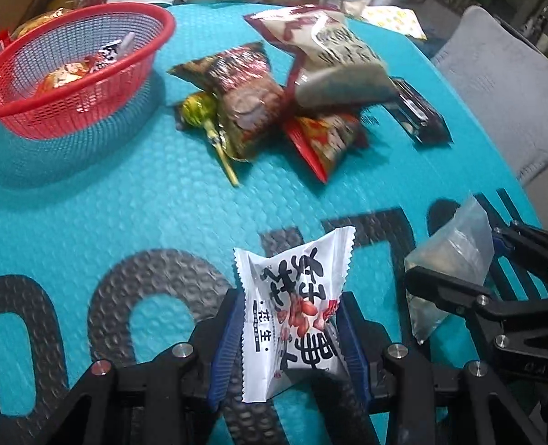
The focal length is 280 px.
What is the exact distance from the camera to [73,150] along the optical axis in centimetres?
15.6

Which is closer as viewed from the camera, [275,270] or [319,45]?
[275,270]

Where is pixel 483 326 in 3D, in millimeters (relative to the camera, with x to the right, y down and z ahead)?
(93, 47, 93)

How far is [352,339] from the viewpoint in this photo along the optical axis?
0.268 ft

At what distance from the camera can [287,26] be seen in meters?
0.150

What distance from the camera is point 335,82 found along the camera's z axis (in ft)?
0.515

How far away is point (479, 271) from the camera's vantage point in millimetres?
133

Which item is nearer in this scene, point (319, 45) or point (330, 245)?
point (330, 245)

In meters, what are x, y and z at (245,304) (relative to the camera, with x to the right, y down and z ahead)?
(-0.012, 0.033, 0.111)

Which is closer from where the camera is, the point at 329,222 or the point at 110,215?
the point at 110,215

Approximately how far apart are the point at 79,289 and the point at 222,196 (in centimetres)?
9.9

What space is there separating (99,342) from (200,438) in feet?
0.217

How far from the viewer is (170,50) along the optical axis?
233 mm

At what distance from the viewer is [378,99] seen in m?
0.181

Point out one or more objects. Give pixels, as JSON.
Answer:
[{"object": "grey chair", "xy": [516, 96]}]

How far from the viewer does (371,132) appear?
23.4 cm

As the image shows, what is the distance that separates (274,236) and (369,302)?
0.221ft

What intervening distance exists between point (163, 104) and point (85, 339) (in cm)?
17.4
